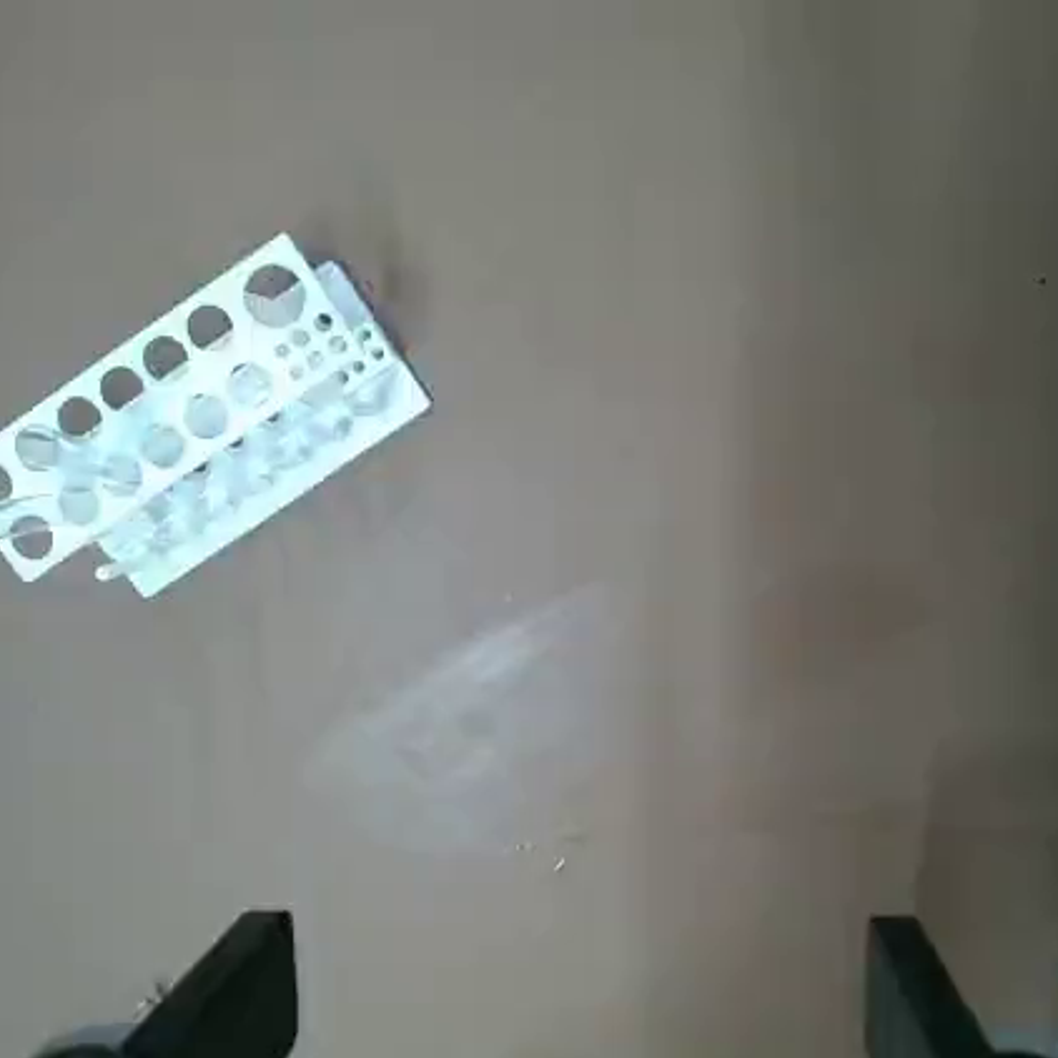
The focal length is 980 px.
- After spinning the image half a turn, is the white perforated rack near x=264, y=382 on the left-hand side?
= no
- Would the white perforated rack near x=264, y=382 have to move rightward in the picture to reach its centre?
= yes
